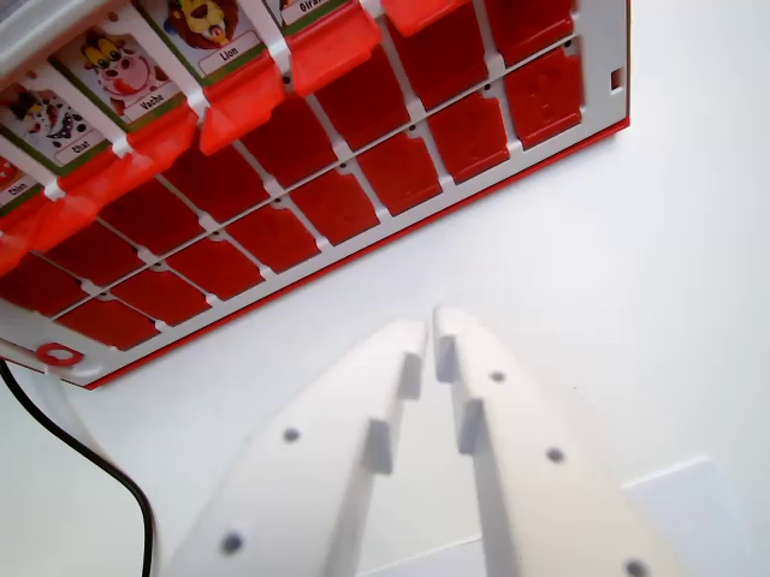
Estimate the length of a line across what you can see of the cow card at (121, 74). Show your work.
True span: about 2.4 cm
Edges: (95, 102), (145, 51)
Apparent span = sqrt((145 - 95)^2 + (102 - 51)^2) = 71 px
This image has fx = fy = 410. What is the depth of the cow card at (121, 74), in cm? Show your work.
Depth = focal length * true span / apparent span = 410 * 2.4 / 71 = 13.9 cm
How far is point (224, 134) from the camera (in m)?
0.12
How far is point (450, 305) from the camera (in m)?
0.20
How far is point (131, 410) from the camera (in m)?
0.24
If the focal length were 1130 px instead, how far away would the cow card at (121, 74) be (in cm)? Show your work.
Depth = focal length * true span / apparent span = 1130 * 2.4 / 71 = 38.2 cm
